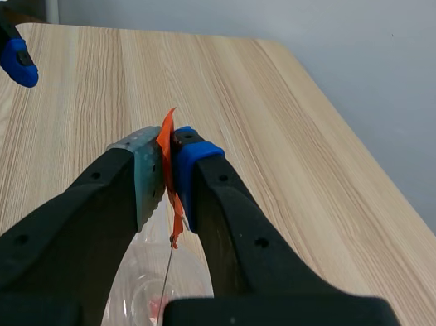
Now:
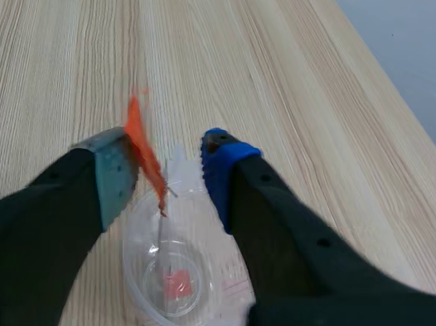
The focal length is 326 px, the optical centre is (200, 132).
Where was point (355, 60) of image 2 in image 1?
[313, 109]
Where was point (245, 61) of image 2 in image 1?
[216, 119]
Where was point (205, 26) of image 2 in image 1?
[181, 92]
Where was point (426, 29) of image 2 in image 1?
[377, 75]
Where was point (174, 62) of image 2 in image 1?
[155, 125]
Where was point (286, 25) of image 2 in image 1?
[251, 84]
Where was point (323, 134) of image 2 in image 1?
[285, 174]
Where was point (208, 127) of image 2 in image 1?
hidden
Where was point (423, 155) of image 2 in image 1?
[377, 185]
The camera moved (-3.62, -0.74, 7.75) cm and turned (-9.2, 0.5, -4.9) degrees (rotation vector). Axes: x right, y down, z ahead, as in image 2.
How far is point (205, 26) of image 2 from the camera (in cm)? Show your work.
Same point in image 1: (181, 92)
Lens distortion: small
Without the rotation = (181, 92) rotated by (9.2, -0.5, 4.9) degrees = (183, 36)
Shift in x = 183 − 205 = -22 px
Pixels from centre = 183 − 200 = -17 px
Depth = (focal length × move right − pixels from centre × move ahead) ÷ shift = (326 × (-3.62) − (-17) × 7.75) ÷ (-22) = (-1180.12 − (-131.75)) ÷ (-22) = -1048.37 ÷ (-22) = 47.7 cm
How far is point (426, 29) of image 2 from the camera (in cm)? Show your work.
Same point in image 1: (377, 75)
Lens distortion: too large to triangulate
Estimated depth ≈ 64.2 cm
